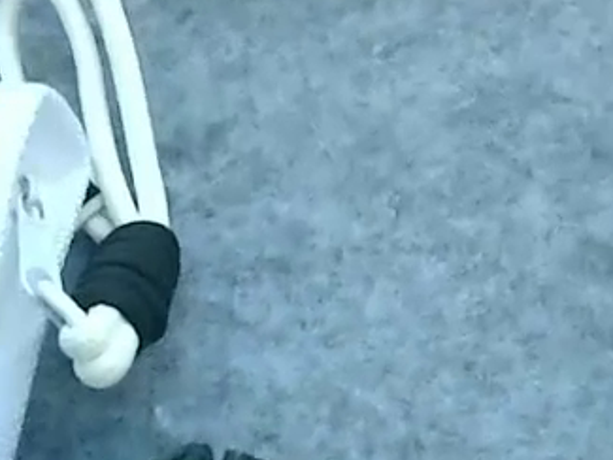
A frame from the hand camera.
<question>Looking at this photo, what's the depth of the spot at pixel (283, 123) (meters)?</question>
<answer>Estimated at 0.198 meters.</answer>
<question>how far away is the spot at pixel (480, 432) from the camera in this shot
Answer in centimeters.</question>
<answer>Looks like 15.8 centimeters.</answer>
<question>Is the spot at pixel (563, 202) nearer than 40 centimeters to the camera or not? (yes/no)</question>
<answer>Yes.</answer>
